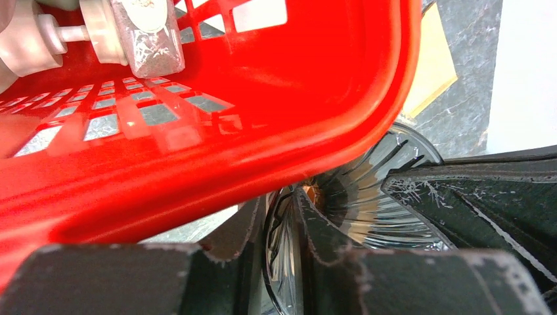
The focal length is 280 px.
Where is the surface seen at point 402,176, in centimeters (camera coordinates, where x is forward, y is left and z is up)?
(15.1, -6.4, -1.0)

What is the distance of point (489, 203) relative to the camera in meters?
0.125

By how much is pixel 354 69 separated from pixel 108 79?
0.227 m

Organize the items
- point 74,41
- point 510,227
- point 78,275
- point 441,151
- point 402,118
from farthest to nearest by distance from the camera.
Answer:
point 441,151 → point 402,118 → point 74,41 → point 510,227 → point 78,275

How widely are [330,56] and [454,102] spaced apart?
1.470 ft

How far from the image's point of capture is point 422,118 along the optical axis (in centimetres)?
41.1

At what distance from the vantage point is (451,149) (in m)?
0.458

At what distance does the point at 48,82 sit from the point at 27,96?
24mm

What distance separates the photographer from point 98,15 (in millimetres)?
182

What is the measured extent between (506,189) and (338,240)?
0.088m

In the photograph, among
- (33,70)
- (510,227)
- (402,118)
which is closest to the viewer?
(510,227)

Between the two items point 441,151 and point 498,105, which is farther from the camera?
point 498,105

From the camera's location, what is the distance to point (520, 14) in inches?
17.30

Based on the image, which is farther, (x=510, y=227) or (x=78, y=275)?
(x=510, y=227)

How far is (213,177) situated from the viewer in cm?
5.3

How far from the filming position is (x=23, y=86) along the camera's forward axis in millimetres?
201

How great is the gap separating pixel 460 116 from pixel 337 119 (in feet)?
1.561

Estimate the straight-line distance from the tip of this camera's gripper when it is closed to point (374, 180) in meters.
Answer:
0.068

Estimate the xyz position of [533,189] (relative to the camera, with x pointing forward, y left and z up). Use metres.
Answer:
(0.110, -0.098, -0.013)

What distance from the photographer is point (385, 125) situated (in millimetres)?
65

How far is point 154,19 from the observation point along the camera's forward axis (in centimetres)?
13.6

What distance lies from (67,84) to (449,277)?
0.270m

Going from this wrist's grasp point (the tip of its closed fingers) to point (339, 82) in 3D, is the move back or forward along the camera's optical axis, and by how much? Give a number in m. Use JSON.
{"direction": "back", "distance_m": 0.082}

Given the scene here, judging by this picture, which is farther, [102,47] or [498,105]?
[498,105]

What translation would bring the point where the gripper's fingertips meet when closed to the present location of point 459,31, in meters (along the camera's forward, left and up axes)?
(0.253, -0.255, 0.201)

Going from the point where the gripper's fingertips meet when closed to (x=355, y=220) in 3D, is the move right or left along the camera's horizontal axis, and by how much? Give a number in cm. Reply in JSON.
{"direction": "right", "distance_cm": 5.2}

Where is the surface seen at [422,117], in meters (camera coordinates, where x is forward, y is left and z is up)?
(0.411, -0.202, 0.060)
